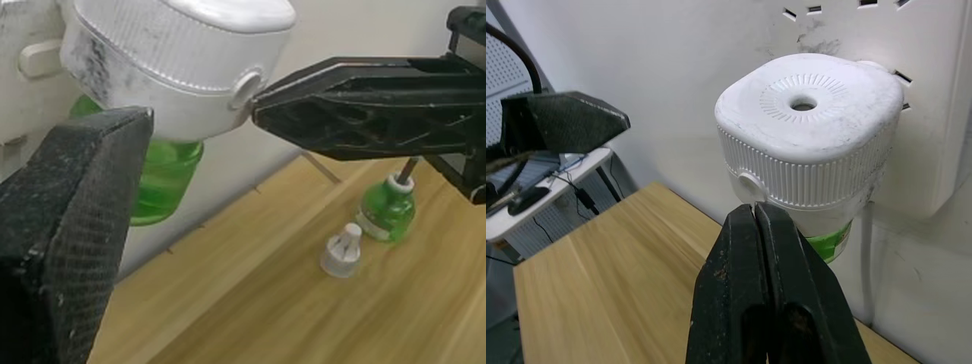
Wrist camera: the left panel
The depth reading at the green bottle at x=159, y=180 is 18 cm.
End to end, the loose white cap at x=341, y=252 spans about 4 cm.
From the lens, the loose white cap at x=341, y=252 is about 42 cm away.
